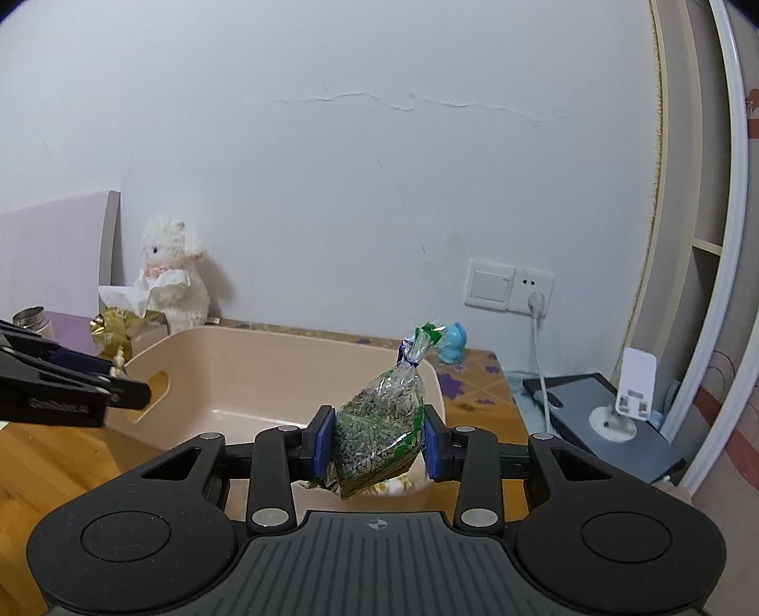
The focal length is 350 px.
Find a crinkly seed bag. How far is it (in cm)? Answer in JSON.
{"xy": [378, 429], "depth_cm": 12.6}
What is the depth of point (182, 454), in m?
0.08
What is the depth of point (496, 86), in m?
0.50
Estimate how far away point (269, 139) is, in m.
0.56
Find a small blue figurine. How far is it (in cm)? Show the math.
Pixel: (454, 343)
Edges: (447, 363), (461, 325)
Size in pixels = √((461 - 447)² + (363 - 325)²) = 40 px
Real size ≈ 7.2 cm
Distance = focal length · real size / size in pixels = 350 · 7.2 / 40 = 63.0 cm
